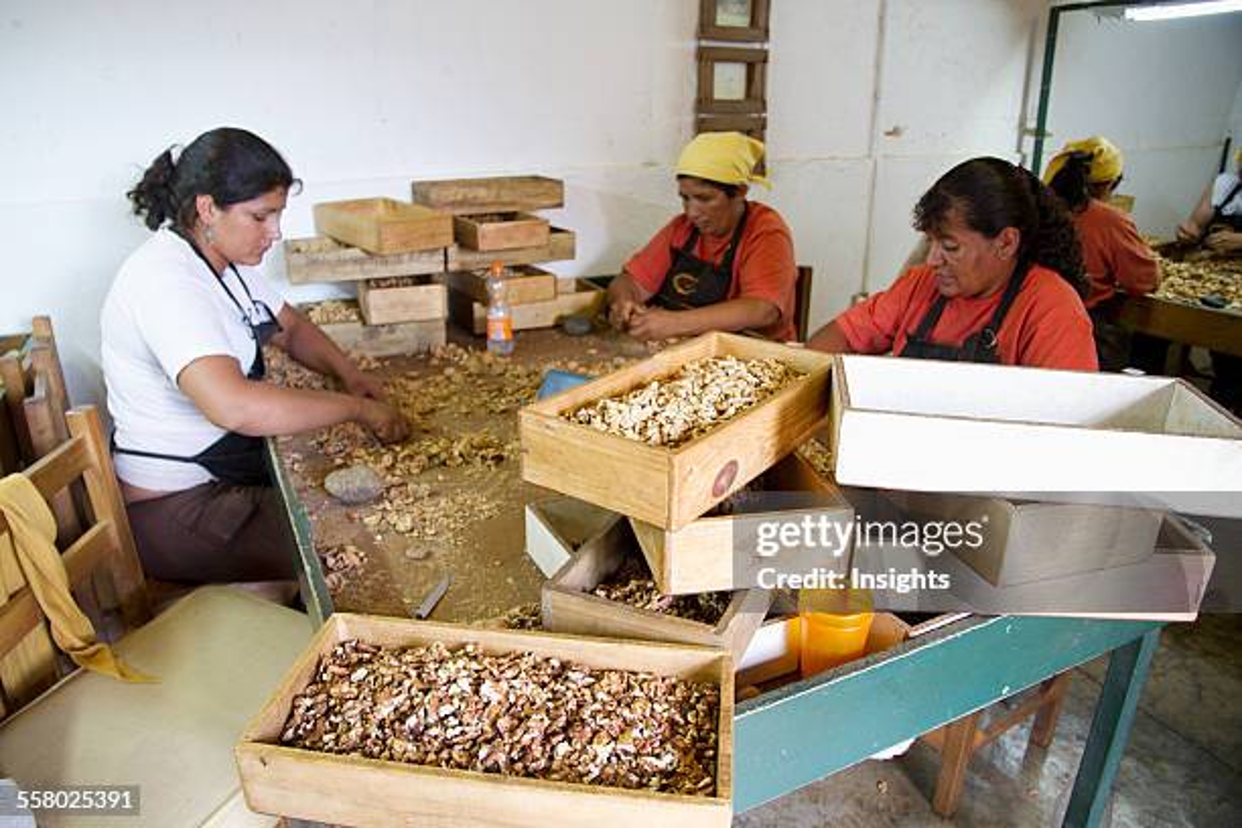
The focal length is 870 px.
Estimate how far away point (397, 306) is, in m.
3.04
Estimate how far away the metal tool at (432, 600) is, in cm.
158.7
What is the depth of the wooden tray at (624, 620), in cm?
129.3
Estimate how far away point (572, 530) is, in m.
1.66
